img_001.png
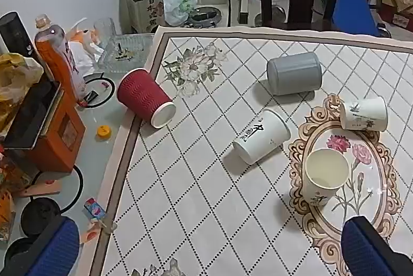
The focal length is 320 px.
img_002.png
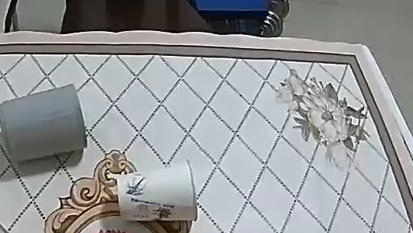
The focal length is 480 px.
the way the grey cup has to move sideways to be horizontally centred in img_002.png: right.
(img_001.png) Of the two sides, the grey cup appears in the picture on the right.
